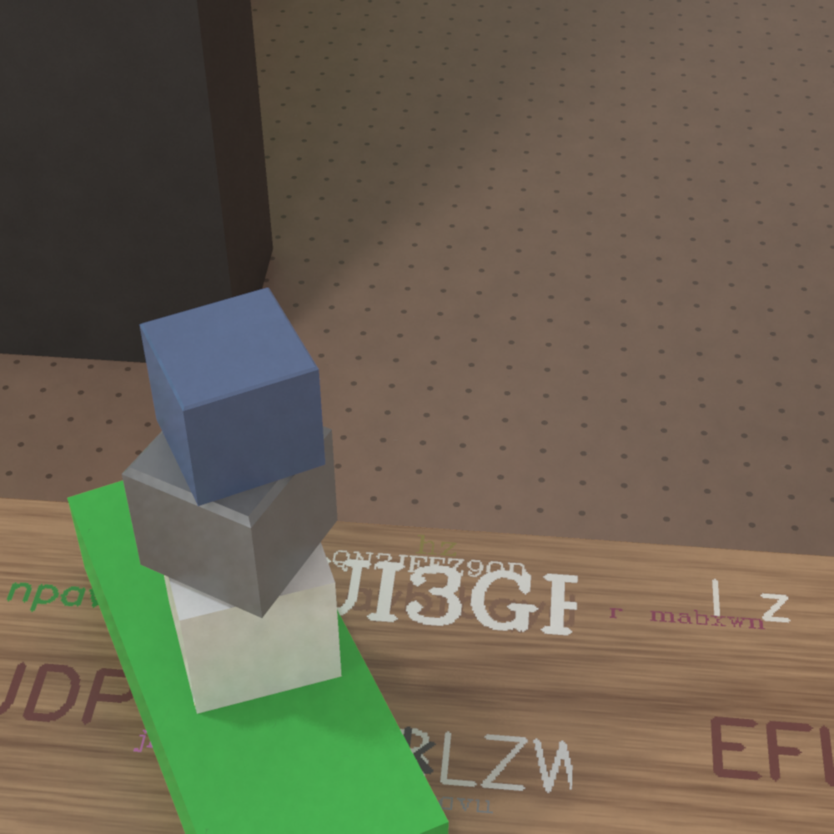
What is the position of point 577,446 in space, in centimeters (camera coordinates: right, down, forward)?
(19.1, 3.5, 175.5)

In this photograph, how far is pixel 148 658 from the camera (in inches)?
13.49

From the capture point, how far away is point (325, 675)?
0.337 m

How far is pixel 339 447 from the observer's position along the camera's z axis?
1.756 metres

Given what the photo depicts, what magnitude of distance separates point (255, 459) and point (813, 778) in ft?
0.528

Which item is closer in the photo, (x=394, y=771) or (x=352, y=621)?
(x=394, y=771)

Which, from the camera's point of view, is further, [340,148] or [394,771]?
[340,148]

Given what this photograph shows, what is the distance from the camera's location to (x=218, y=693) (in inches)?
12.95

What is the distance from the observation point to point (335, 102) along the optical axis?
2.297 metres

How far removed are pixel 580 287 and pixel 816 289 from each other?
0.314 metres

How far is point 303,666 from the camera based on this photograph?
13.06 inches

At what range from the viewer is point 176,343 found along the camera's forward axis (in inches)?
11.16

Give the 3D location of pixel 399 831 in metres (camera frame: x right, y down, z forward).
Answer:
(-0.004, 0.087, 0.310)

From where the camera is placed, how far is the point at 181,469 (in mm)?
294

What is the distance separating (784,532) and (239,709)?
140.1 cm

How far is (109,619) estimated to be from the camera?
36.5 centimetres

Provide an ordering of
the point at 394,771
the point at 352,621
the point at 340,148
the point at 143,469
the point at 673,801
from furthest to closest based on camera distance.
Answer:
the point at 340,148, the point at 352,621, the point at 673,801, the point at 394,771, the point at 143,469

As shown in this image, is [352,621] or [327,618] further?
[352,621]

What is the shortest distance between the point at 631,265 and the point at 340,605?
5.452 ft

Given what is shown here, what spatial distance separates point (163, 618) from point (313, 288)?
163.5 cm

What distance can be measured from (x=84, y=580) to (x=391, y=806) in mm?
123

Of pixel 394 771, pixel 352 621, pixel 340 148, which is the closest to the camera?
pixel 394 771

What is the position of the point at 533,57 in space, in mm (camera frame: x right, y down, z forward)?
(188, -582, 2390)
